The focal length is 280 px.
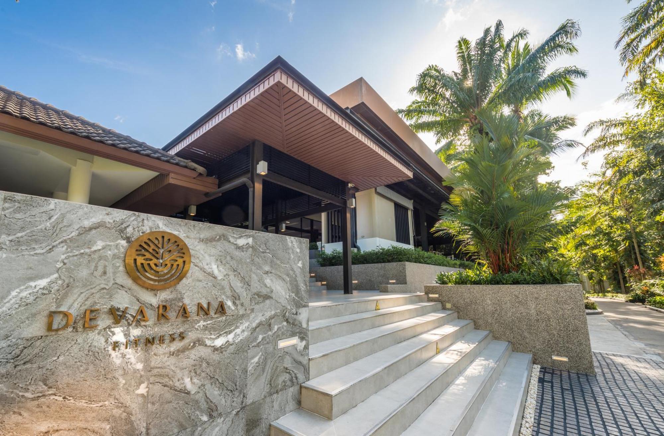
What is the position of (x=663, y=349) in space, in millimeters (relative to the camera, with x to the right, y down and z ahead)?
(7206, 2848, 6117)

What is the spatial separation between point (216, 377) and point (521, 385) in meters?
4.05

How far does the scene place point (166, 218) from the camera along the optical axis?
2.13m

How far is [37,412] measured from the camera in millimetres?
1554

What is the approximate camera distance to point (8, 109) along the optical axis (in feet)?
10.8

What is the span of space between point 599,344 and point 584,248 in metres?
27.9

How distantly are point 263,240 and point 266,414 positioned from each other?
5.02 ft

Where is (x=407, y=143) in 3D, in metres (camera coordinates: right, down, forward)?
(2.84, -2.80, 10.66)

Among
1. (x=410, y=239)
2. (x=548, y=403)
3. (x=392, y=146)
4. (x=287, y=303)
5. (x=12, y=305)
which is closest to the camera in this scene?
(x=12, y=305)

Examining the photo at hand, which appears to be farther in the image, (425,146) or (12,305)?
(425,146)

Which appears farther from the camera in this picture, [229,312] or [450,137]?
[450,137]

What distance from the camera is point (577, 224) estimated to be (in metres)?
18.0

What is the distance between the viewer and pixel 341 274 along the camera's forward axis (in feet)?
29.6

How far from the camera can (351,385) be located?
265cm

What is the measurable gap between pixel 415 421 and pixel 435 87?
1409 cm

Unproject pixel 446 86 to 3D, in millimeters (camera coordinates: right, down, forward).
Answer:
(5301, -6096, 13094)

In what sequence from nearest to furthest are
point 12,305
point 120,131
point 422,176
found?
point 12,305
point 120,131
point 422,176

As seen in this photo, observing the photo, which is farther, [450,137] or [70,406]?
[450,137]

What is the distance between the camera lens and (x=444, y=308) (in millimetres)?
6773

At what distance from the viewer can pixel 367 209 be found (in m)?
11.5

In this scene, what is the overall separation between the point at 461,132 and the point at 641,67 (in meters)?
7.10

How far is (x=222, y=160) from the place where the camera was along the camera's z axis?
6.12 m

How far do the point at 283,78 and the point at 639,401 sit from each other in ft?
21.1
